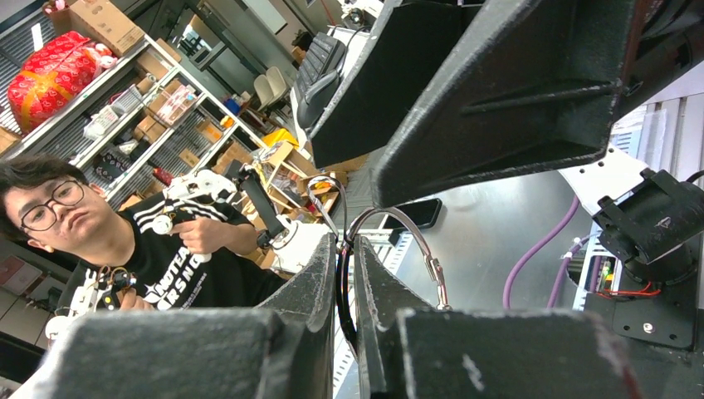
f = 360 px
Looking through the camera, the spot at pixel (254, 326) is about 3 centimetres away.
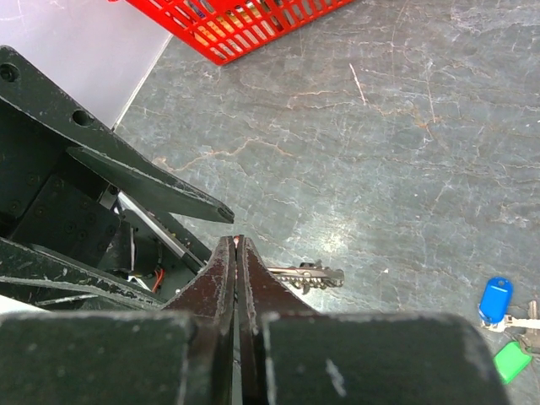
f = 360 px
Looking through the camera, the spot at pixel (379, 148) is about 47 centimetres away.
